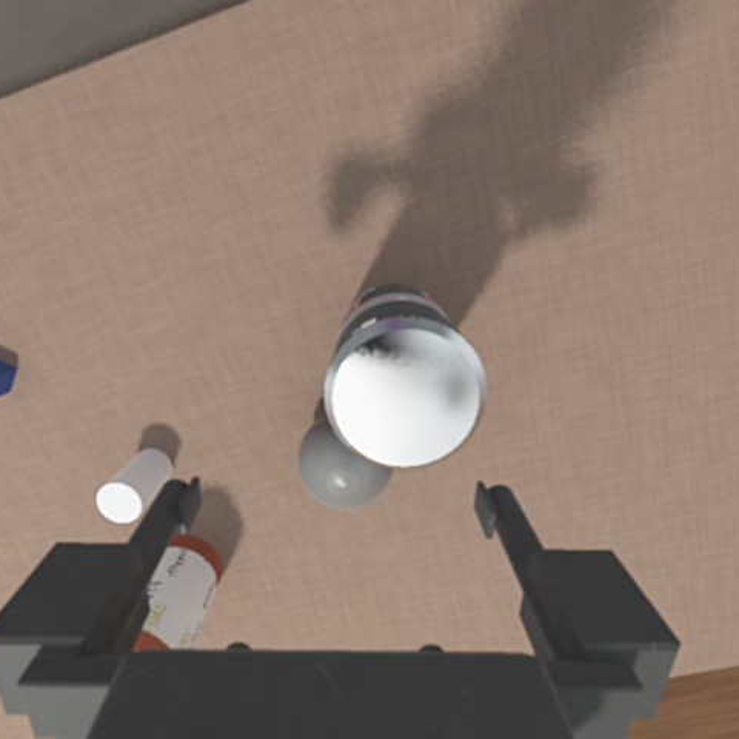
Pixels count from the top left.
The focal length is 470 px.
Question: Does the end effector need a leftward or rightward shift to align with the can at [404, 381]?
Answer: right

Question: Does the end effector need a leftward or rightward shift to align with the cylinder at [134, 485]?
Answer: left

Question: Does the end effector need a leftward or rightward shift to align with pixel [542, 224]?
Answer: right

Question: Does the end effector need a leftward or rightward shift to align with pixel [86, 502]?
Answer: left

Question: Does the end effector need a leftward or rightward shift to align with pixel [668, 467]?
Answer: right

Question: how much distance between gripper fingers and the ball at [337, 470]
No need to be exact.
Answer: 12cm

